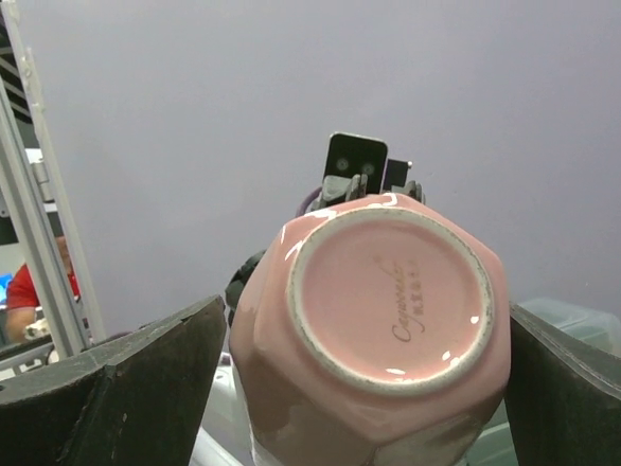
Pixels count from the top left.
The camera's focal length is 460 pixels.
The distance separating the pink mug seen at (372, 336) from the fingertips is 1.9in.
